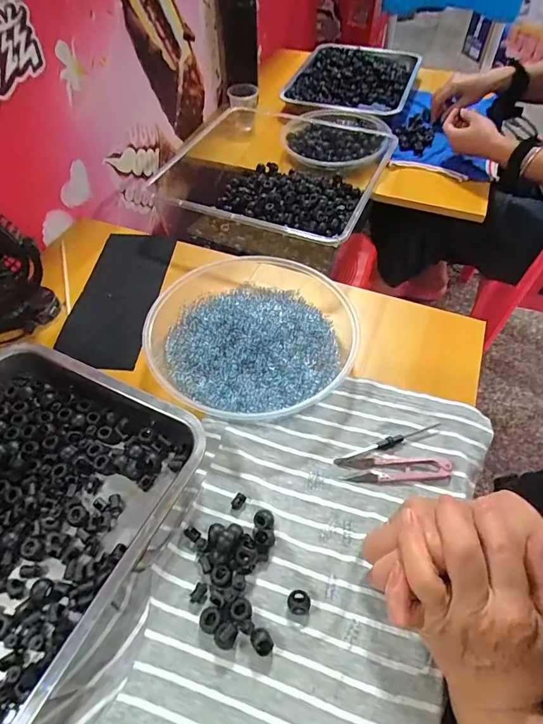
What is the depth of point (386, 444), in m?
0.408
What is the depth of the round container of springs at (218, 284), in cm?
48.2
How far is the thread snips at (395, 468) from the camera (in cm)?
39.7
